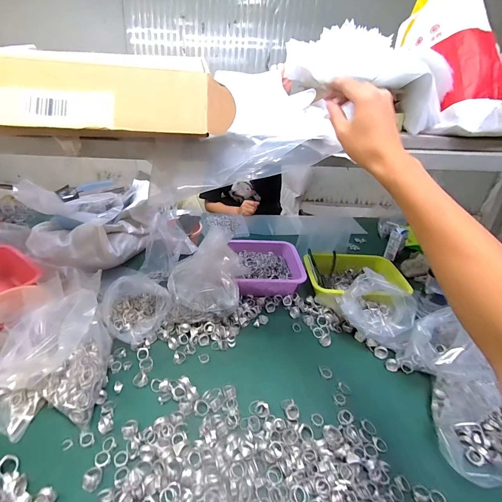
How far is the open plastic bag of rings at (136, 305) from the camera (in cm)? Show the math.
Edges: (152, 279), (114, 337)
Actual span ≈ 16.6 cm
Apparent span = √((152 − 114)² + (337 − 279)²) = 69 px
Focal length ≈ 300 px
Depth = focal length × actual span ÷ apparent span = 300 × 16.6 ÷ 69 = 72.2 cm
